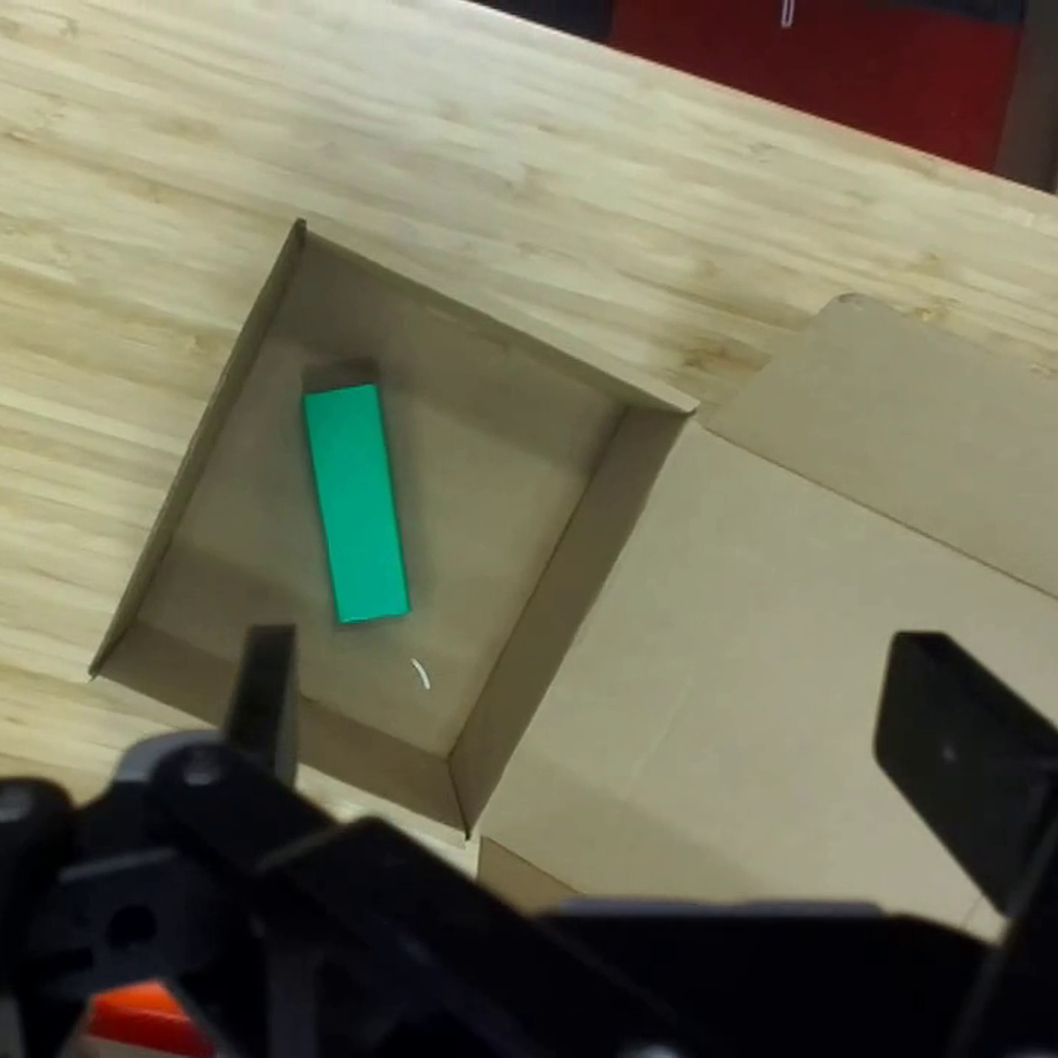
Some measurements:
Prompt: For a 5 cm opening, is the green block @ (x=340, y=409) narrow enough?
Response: Yes.

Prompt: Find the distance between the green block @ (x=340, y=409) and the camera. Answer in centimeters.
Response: 40.4 cm.

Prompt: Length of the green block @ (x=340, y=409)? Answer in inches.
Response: 3.5 in.

